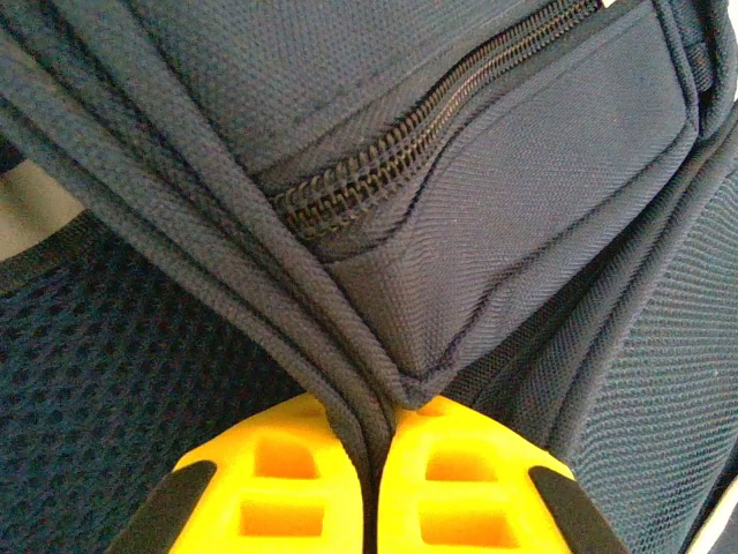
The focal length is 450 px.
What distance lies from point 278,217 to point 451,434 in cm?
4.3

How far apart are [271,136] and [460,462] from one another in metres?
0.056

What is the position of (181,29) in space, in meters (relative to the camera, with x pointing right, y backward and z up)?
(-0.024, -0.059, 0.032)

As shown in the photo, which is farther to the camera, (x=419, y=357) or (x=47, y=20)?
(x=419, y=357)

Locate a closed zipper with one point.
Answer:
(415, 132)

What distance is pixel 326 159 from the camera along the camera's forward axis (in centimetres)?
6.6

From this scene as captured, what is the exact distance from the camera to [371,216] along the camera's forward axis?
0.224 feet

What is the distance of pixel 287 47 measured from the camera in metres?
0.064

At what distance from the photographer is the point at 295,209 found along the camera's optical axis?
2.58 inches

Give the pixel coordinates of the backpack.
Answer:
[496, 196]

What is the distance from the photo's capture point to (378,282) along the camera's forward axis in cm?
7.0

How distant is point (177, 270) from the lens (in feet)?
0.211

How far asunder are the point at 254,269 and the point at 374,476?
39 mm

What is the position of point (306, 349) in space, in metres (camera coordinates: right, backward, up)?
(-0.009, -0.069, -0.011)

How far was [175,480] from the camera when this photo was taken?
0.059m

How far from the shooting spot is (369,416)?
7.3 centimetres
